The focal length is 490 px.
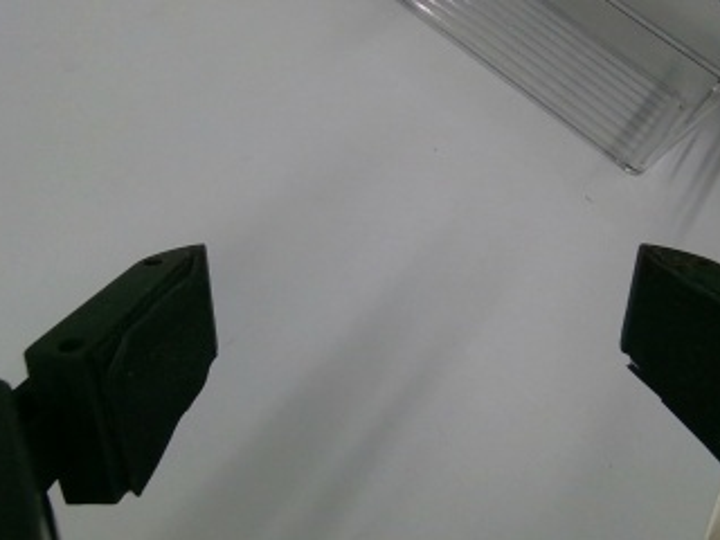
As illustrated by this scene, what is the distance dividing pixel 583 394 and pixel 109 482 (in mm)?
199

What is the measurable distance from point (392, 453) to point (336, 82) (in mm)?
194

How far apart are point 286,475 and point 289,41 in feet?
0.743

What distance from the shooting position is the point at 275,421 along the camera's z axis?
18.6 cm

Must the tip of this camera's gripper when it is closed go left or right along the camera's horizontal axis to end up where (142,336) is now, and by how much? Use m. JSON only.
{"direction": "left", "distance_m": 0.048}

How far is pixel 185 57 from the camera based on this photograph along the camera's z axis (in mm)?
259

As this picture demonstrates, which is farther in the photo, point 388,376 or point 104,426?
point 388,376

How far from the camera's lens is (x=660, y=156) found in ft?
0.898

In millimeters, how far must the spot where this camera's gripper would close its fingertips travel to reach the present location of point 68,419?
73

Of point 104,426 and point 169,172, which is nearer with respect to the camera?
point 104,426

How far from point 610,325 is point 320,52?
21.4 centimetres

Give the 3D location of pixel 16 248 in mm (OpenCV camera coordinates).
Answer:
(-134, -8, 199)

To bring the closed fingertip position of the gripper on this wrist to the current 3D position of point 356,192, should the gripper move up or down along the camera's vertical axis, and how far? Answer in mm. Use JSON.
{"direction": "up", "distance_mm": 40}

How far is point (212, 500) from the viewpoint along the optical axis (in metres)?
0.171

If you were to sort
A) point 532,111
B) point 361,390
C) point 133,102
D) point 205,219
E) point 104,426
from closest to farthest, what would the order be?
point 104,426
point 361,390
point 205,219
point 133,102
point 532,111

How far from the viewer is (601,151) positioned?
0.284 metres

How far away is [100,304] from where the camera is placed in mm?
76

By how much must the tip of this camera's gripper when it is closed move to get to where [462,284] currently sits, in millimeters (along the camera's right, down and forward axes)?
(32, 5, 116)

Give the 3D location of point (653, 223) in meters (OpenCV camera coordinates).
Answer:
(0.167, -0.026, 0.267)

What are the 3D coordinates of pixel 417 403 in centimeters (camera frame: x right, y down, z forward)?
(2.4, 5.5, 19.9)

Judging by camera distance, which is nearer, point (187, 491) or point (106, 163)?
point (187, 491)

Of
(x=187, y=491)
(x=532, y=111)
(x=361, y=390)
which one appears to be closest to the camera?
(x=187, y=491)

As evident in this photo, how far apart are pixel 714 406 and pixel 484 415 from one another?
13.3 cm

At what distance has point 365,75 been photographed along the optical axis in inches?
10.89

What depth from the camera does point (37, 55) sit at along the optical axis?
9.56 inches

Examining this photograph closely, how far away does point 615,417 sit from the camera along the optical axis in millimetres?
211

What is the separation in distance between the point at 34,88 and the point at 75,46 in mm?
32
